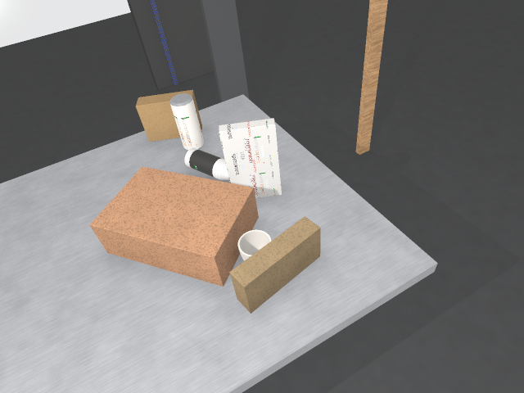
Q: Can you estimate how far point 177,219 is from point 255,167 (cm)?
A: 18.3
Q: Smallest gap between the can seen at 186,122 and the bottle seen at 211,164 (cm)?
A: 3.9
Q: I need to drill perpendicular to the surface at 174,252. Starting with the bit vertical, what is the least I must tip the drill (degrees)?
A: 90
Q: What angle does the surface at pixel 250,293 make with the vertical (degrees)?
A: 0
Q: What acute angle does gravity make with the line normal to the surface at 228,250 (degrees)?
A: 90
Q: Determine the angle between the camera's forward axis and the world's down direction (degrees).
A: 46
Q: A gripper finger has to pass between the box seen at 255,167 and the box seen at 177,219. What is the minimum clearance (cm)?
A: 3.0
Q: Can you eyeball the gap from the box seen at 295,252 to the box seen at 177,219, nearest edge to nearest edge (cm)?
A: 3.5
